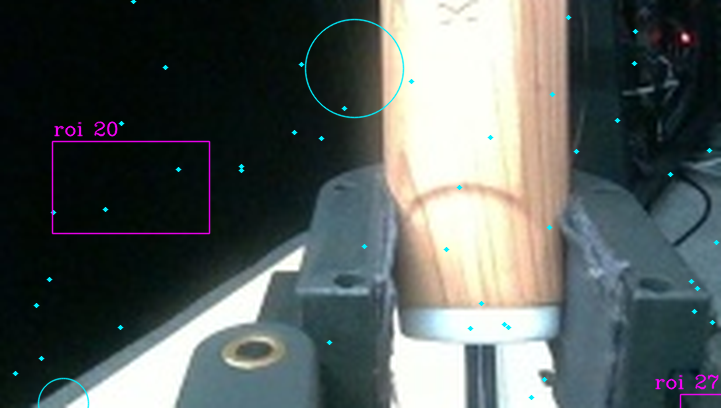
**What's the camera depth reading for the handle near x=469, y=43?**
Measured from the camera, the handle near x=469, y=43 is 0.09 meters away.

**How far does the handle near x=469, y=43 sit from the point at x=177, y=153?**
The handle near x=469, y=43 lies at a distance from the point at x=177, y=153 of about 1.30 meters.

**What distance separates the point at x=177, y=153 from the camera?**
In this image, the depth of the point at x=177, y=153 is roughly 1.35 meters.

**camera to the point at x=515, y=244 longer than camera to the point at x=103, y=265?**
nope

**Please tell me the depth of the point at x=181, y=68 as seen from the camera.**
The point at x=181, y=68 is at a depth of 1.34 meters.

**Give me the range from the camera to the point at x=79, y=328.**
The distance from the camera to the point at x=79, y=328 is 1.25 meters.

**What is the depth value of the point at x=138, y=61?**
From the lens, the point at x=138, y=61 is about 1.28 meters away.

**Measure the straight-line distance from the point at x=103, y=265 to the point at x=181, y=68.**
The direct distance between the point at x=103, y=265 and the point at x=181, y=68 works out to 0.36 meters.

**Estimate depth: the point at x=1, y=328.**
The scene depth at the point at x=1, y=328 is 1.17 meters.

